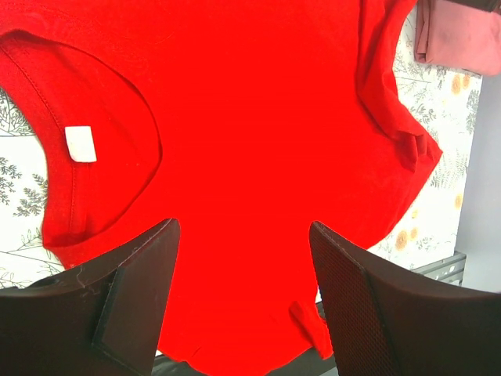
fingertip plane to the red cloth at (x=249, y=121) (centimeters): 17.3
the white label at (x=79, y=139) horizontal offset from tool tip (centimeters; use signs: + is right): -11.7
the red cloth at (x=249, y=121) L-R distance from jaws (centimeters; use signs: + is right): +0.5
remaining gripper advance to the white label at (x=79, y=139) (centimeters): 8.6
